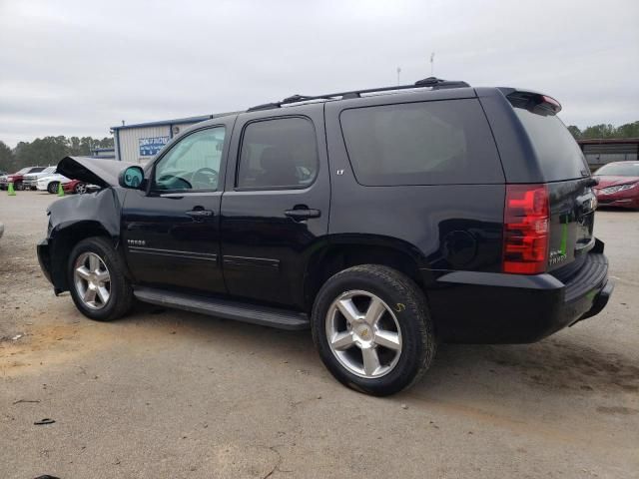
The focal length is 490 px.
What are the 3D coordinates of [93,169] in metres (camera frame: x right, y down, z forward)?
(-2.05, -0.64, 4.46)

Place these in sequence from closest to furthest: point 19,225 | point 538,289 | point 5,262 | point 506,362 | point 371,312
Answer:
point 538,289 < point 371,312 < point 506,362 < point 5,262 < point 19,225

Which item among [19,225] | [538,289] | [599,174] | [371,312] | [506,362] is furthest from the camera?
[599,174]

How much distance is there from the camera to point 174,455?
245cm

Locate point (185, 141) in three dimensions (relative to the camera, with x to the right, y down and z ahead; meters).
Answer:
(-1.11, -0.81, 4.05)

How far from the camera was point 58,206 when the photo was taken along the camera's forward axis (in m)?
4.74

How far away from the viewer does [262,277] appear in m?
3.47

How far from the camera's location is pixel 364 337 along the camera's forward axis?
3055 millimetres

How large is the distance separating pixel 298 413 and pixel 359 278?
2.85 feet

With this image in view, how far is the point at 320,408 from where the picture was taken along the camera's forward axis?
2.91m

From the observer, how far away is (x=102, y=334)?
166 inches

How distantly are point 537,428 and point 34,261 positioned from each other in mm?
7143

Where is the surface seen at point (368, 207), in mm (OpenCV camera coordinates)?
(299, -197, 2977)

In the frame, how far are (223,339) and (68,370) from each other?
3.79 feet

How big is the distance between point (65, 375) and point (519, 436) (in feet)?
9.61

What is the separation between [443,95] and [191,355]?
2.58m

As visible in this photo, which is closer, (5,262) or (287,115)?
(287,115)

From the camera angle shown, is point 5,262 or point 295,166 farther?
point 5,262

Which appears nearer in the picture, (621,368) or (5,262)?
(621,368)

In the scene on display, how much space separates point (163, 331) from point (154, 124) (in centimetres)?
2715

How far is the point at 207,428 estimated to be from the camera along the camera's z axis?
2.69 m

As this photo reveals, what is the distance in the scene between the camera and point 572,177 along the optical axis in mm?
3020

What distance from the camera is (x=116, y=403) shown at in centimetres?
298
